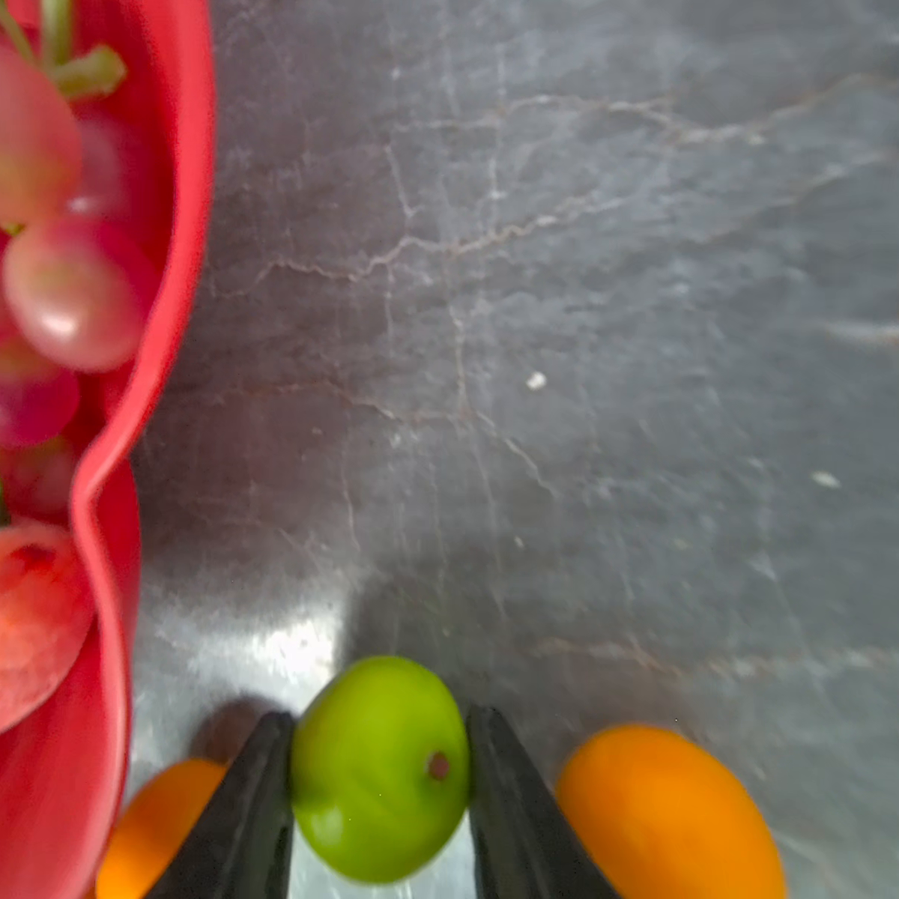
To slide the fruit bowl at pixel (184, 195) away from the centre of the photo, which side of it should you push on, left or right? Right
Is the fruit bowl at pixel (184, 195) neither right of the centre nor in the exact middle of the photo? Yes
